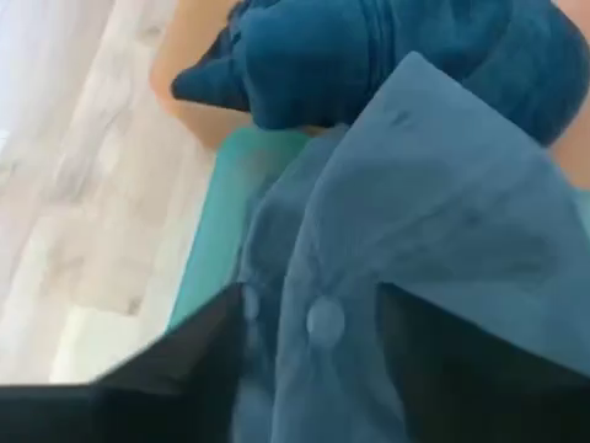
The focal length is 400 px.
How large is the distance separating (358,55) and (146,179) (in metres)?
0.177

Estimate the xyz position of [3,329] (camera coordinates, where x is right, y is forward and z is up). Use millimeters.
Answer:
(-194, 249, -72)

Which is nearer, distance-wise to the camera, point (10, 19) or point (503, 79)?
point (503, 79)

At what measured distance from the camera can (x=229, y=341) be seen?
0.269 feet

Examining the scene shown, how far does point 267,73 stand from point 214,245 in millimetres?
87

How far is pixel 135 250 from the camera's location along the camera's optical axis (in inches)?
10.36

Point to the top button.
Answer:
[326,321]

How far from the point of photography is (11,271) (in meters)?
0.260

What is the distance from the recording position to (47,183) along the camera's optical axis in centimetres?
27.9

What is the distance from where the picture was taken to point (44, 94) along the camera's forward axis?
30.1cm

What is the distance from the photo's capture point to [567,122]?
0.242m

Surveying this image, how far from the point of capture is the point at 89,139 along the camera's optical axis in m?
0.289

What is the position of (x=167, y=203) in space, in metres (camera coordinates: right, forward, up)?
(-0.089, 0.273, 0.012)

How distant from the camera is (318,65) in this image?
168mm

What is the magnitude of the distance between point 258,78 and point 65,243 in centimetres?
18.8

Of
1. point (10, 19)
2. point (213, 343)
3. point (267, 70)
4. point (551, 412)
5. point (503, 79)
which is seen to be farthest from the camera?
point (10, 19)

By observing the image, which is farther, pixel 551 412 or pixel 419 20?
pixel 419 20
